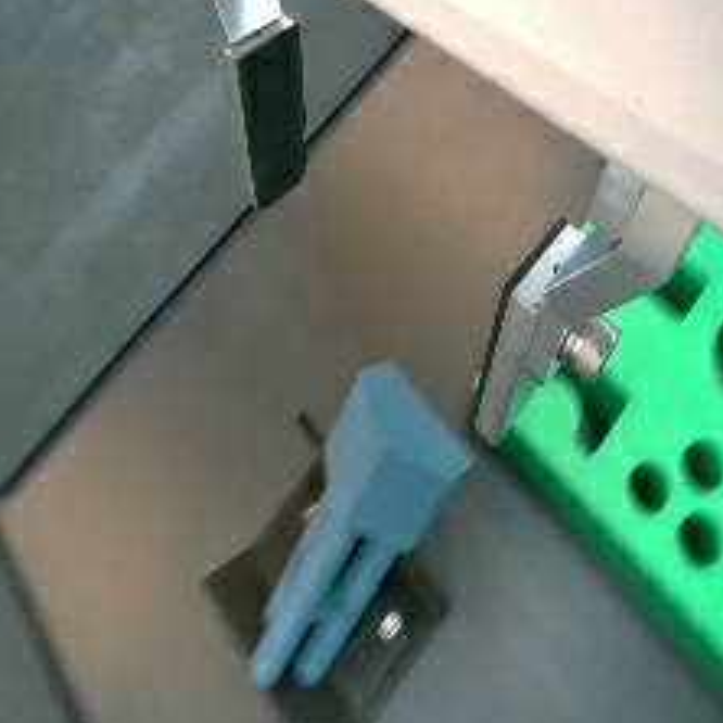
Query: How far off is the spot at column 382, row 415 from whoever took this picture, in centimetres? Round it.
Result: Maybe 24 centimetres.
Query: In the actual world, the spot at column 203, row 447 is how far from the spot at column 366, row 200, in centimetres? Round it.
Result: Just about 20 centimetres.
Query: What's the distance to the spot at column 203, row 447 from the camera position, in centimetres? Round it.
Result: Close to 39 centimetres.
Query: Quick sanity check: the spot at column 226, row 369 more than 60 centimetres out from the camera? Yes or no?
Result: No.
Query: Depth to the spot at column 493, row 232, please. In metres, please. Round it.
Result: Close to 0.40 metres.
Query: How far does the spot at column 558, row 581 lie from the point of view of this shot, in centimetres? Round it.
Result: About 33 centimetres from the camera.
